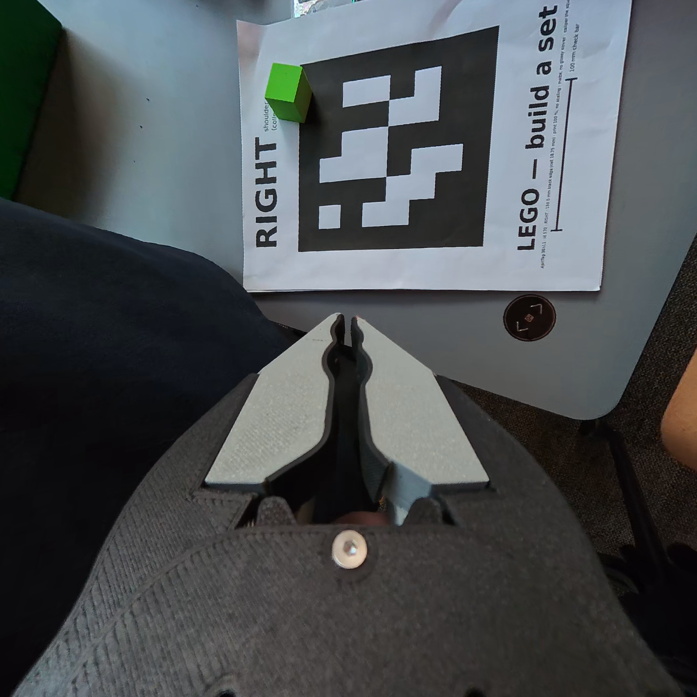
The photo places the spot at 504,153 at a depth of 0.21 m.
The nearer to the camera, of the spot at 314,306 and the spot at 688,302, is the spot at 314,306.
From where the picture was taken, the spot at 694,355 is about 0.17 m away.
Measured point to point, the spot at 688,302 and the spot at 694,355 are 0.89 m apart.
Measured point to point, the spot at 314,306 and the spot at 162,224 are 0.18 m apart.
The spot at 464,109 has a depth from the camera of 0.22 m.
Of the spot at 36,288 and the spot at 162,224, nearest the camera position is the spot at 36,288.
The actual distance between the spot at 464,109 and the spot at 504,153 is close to 0.04 m.
